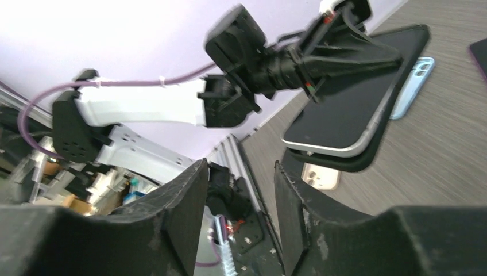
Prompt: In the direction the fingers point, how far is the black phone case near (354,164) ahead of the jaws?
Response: 10 millimetres

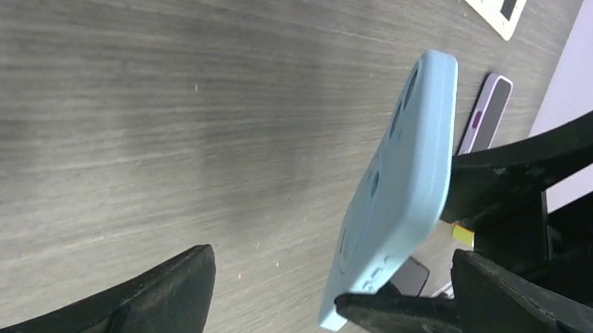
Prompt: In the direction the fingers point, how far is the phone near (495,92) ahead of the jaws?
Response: 318 millimetres

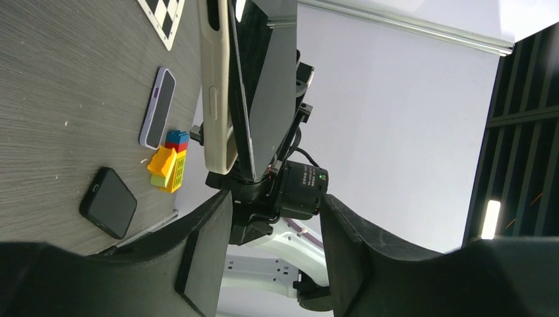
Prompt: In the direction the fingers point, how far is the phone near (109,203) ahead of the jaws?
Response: 146 millimetres

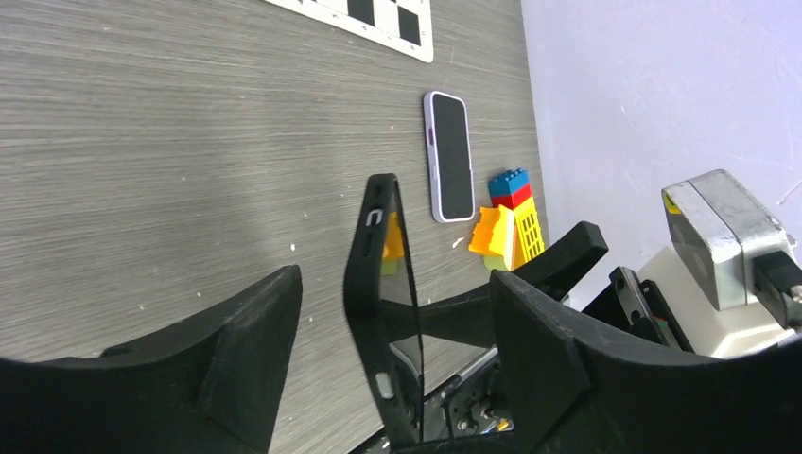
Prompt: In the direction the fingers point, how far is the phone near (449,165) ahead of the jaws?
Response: 285 millimetres

